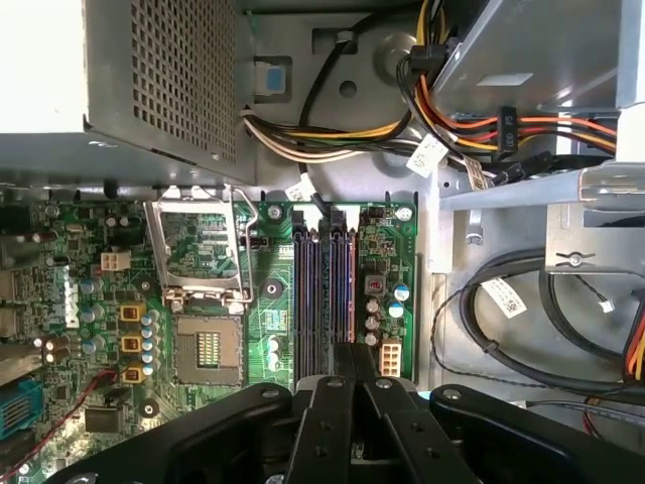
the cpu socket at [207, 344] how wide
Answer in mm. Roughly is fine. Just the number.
39

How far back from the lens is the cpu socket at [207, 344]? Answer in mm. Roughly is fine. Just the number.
233

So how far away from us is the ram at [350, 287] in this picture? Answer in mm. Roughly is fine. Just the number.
218

